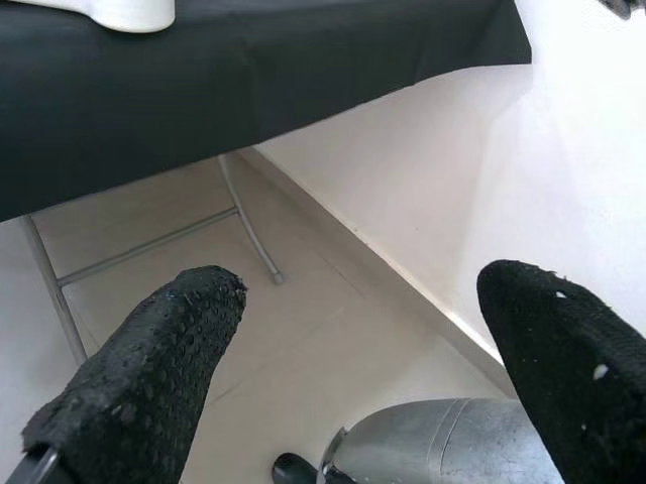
In the real scene, the spot at pixel column 473, row 192 and the spot at pixel column 191, row 343 are separated by 83cm, point to point.
In the real scene, the spot at pixel column 114, row 360 and the spot at pixel column 357, row 235 are separated by 112cm, point to point.
In the real scene, the spot at pixel column 247, row 111 and the spot at pixel column 93, row 131 are separated by 12cm, point to point.
Comparing the spot at pixel column 247, row 111 and the spot at pixel column 93, row 131, the smaller distance from the camera belongs to the spot at pixel column 93, row 131.
The spot at pixel column 357, row 235 lies at roughly 117cm from the camera.
Looking at the spot at pixel column 370, row 440 and the spot at pixel column 191, row 343, what sits nearer the lens is the spot at pixel column 191, row 343.
The camera's distance to the spot at pixel column 473, row 192 is greater than its distance to the spot at pixel column 114, row 360 by 77cm.
